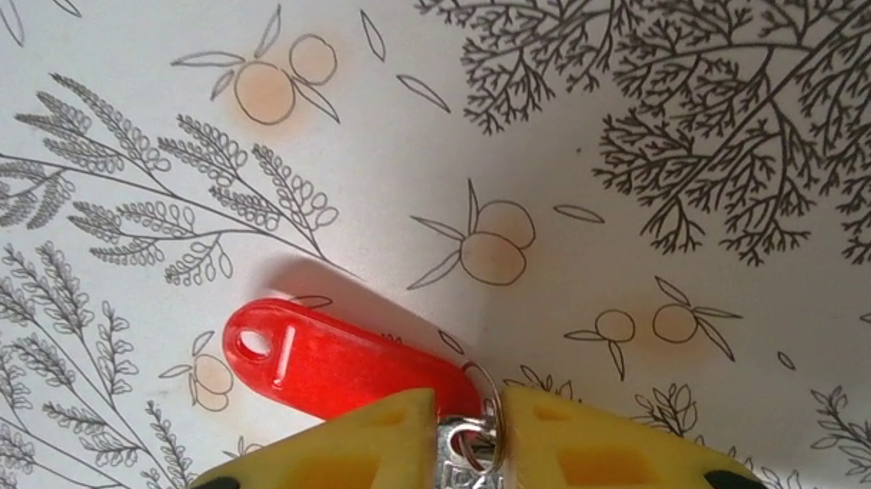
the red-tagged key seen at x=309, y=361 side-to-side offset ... left 1.2 inches
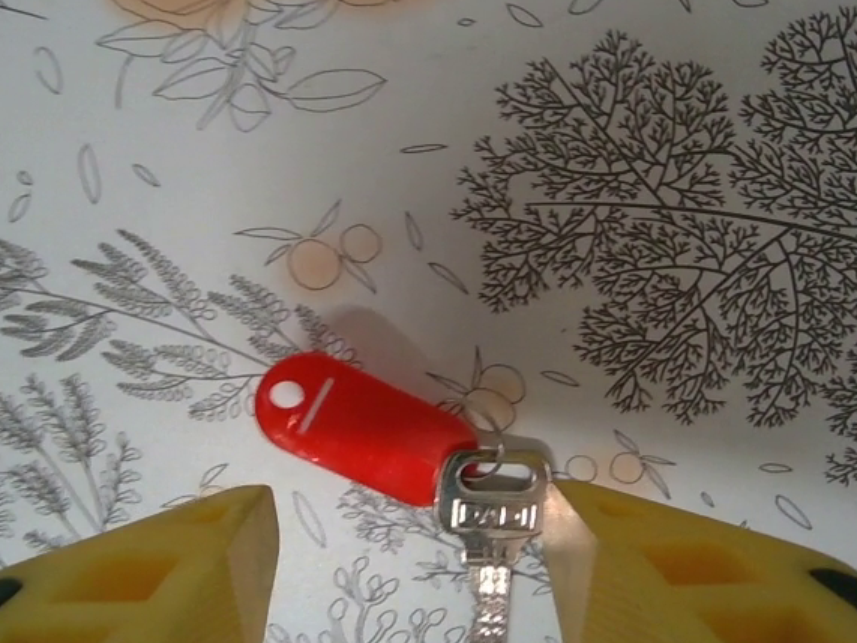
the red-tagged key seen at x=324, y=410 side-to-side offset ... left 0.7 inches
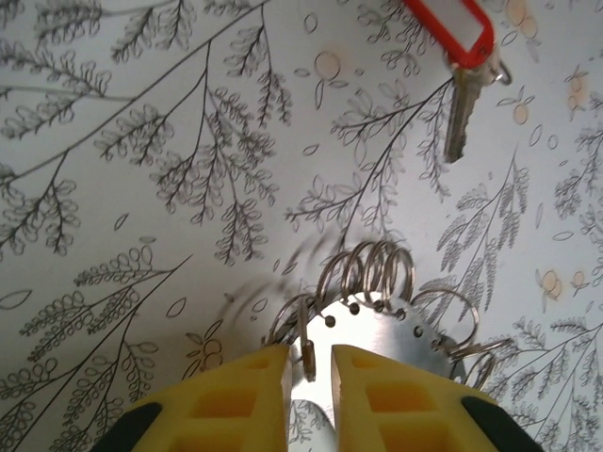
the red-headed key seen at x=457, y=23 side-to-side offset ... right 2.2 inches
